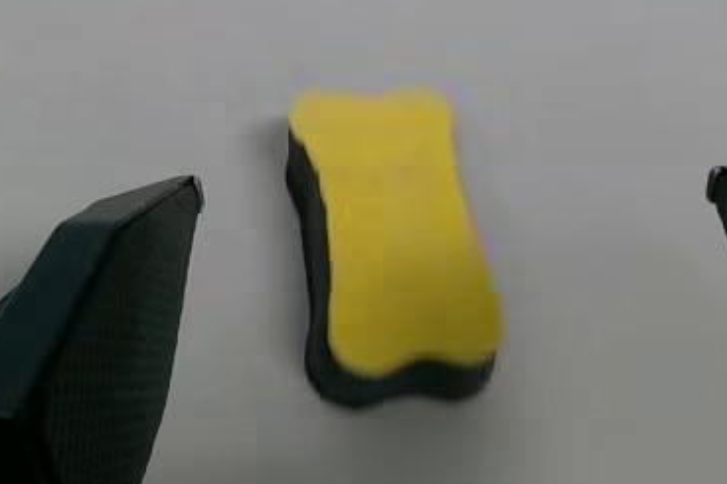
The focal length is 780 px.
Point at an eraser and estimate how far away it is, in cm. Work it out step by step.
Location: (403, 301)
Edges: (304, 254), (475, 236)
Apparent span = sqrt((475 - 304)^2 + (254 - 236)^2) = 172 px
Actual span ≈ 3.5 cm
Distance = focal length * actual span / apparent span = 780 * 3.5 / 172 = 15.9 cm
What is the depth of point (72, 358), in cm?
6.4
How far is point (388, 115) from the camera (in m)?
0.18
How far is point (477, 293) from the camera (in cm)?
15.0
